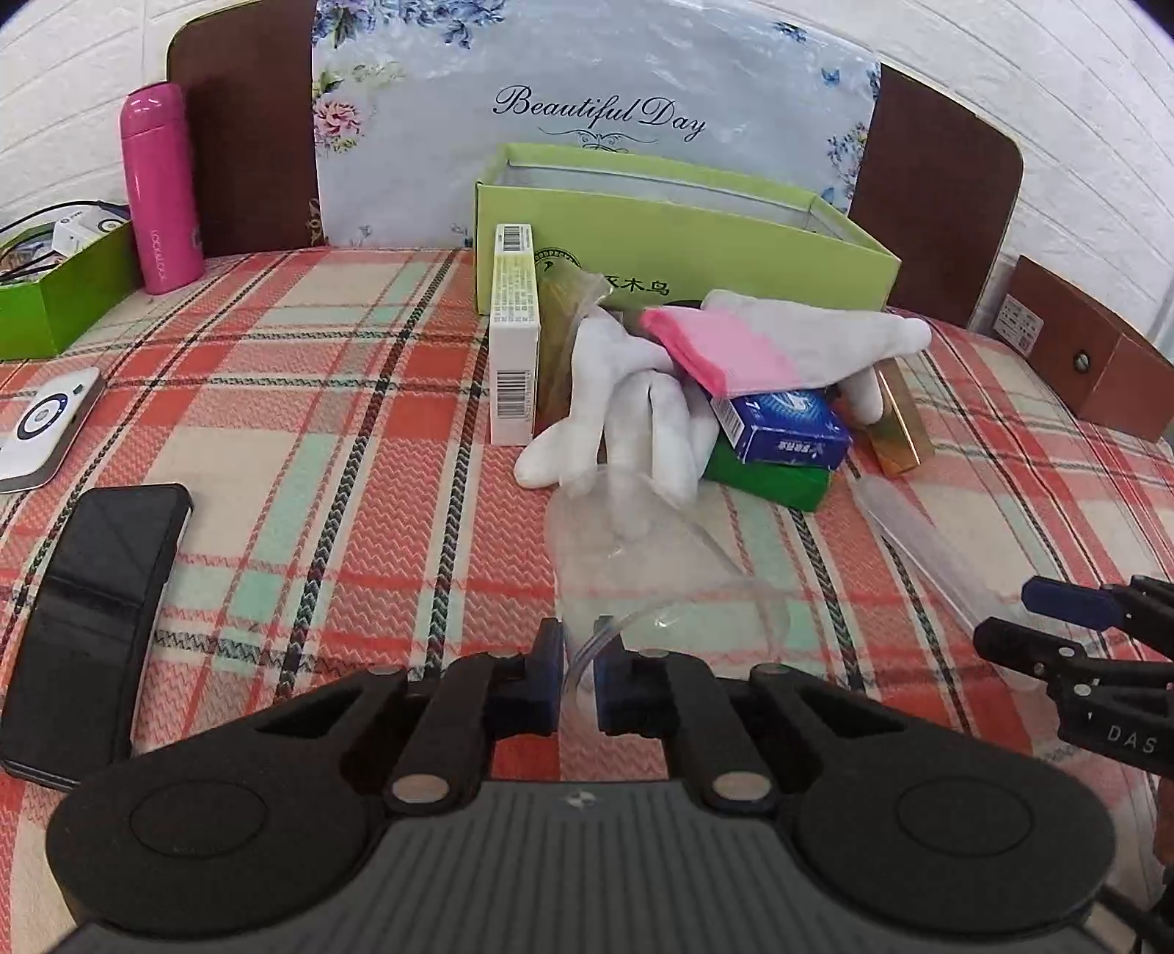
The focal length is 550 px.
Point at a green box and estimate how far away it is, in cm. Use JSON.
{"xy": [670, 230], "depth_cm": 29.3}
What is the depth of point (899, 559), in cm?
23.2
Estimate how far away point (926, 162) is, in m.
0.38
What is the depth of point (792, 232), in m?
0.29
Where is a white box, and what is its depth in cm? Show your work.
Location: (515, 282)
Edge pixels: (489, 334), (539, 335)
Size in the image = sqrt((539 - 489)**2 + (335 - 334)**2) = 50 px
True size ~ 2.0 cm
Distance from the camera = focal length * true size / size in the image = 550 * 2.0 / 50 = 22.0 cm
